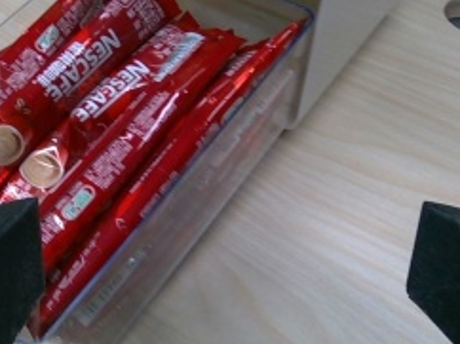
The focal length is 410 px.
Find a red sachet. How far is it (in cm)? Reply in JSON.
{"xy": [200, 124], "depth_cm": 14.7}
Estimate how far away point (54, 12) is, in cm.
18.4
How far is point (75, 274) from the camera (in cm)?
12.8
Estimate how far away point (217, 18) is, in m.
0.200
